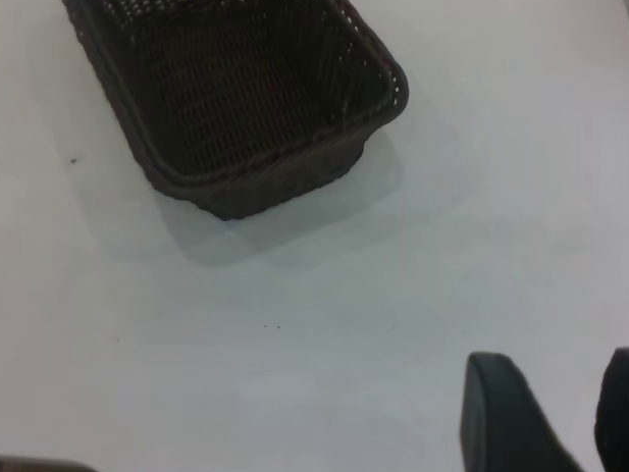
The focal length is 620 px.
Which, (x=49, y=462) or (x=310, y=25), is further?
(x=310, y=25)

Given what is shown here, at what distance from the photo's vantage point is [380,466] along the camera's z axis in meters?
0.41

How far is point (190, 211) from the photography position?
51.0cm

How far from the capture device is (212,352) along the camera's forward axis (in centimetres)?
44.8

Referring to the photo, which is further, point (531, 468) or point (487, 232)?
point (487, 232)

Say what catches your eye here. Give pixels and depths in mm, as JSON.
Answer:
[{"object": "basket", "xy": [242, 96], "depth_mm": 544}]

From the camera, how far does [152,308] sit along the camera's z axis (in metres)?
0.47

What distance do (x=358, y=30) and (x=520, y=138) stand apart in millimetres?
187

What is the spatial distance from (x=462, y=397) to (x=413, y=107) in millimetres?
267

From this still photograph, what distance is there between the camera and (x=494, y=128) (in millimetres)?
557

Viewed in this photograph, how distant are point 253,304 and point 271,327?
2.4 cm

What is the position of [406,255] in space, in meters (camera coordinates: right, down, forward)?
(0.072, 0.015, 0.490)

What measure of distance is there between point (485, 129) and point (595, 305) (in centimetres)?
18.0

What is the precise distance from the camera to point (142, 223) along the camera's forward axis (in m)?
0.50

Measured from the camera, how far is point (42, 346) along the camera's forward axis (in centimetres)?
45.1

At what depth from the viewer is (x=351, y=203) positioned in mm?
515

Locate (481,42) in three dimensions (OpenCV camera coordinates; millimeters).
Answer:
(162, -189, 612)

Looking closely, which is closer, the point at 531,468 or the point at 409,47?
the point at 531,468
